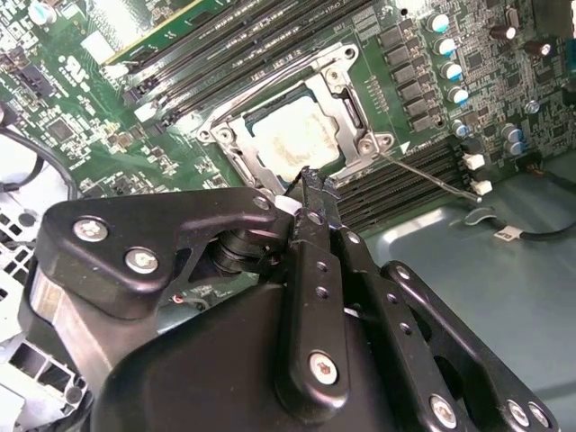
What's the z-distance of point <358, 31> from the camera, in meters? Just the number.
0.183
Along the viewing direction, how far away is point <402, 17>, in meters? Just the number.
0.179
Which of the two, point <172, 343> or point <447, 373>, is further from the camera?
point <447, 373>
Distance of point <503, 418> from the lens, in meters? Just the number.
0.075
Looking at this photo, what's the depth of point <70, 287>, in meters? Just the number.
0.067
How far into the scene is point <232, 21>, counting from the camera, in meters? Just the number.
0.178
